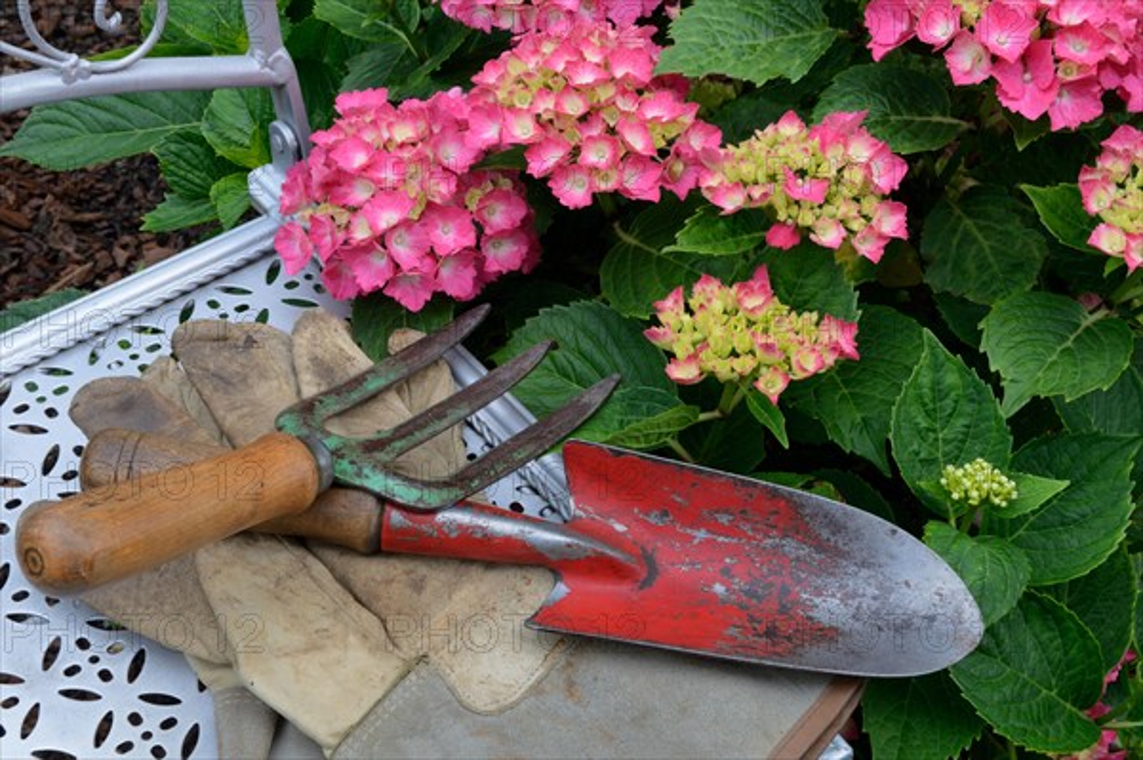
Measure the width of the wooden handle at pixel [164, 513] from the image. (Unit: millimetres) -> 27 millimeters.
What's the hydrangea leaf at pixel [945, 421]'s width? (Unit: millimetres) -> 43 millimeters.
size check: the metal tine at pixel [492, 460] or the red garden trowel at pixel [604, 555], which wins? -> The red garden trowel.
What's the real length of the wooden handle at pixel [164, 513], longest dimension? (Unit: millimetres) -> 99 millimeters.
